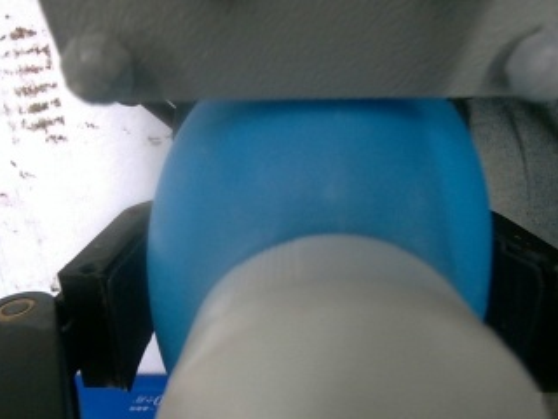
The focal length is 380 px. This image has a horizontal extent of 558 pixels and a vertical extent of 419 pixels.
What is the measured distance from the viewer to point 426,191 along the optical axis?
0.070 meters

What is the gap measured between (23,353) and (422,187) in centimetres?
7.3

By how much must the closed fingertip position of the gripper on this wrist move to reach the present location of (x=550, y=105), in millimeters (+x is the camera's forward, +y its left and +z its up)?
(208, -221, 95)

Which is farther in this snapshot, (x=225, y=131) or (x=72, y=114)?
(x=72, y=114)

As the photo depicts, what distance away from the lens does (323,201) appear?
66mm

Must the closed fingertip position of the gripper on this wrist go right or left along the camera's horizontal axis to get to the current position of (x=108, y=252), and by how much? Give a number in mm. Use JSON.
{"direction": "left", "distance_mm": 42}

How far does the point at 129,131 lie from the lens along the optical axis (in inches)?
9.76

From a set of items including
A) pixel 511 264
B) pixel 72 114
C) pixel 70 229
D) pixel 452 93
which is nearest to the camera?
pixel 452 93

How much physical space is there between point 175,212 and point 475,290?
6.1cm

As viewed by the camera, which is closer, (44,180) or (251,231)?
(251,231)

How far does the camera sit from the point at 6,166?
0.839 feet

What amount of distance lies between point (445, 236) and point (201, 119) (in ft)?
0.172

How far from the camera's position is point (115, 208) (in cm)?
26.4

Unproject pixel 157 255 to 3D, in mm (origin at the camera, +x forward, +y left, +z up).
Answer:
(76, 25, -9)

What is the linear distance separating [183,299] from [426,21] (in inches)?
2.58

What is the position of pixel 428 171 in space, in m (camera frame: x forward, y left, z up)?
(0.071, -0.028, 0.007)

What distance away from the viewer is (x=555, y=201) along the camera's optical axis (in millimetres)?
346

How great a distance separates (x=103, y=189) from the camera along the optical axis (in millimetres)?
260

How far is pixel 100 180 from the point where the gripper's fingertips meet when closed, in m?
0.196

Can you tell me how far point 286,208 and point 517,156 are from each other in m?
0.356

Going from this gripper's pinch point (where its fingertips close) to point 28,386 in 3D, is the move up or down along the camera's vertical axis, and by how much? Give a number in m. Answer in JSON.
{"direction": "down", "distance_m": 0.018}

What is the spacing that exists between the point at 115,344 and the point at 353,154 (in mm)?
59

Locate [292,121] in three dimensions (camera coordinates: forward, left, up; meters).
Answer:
(0.067, -0.002, 0.016)

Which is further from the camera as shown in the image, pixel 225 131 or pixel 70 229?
pixel 70 229

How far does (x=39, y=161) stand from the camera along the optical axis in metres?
0.254

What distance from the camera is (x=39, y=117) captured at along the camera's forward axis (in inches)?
9.67

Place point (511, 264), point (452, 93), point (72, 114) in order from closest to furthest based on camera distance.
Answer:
point (452, 93) < point (511, 264) < point (72, 114)
